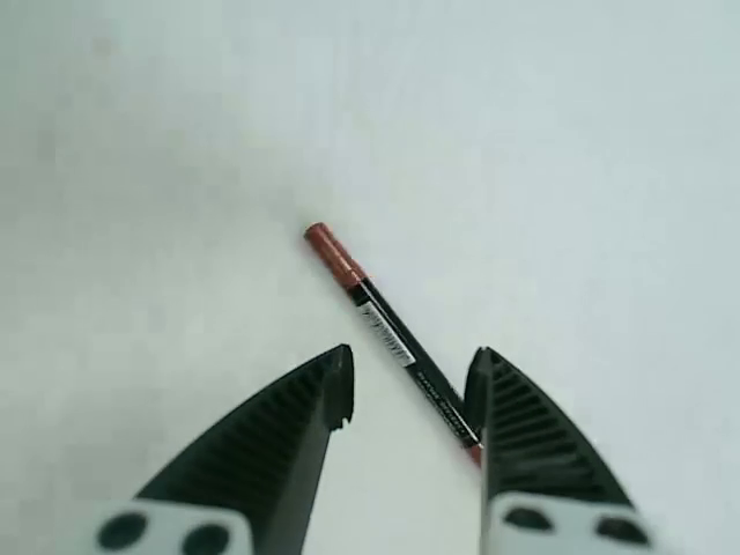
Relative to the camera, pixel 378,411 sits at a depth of 24.3 cm.
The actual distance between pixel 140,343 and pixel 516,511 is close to 18.1 cm.
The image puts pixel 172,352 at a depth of 22.1 cm.
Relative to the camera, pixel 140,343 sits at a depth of 21.8 cm.
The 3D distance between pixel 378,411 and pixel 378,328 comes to 4.1 cm.
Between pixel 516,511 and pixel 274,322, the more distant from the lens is pixel 274,322.
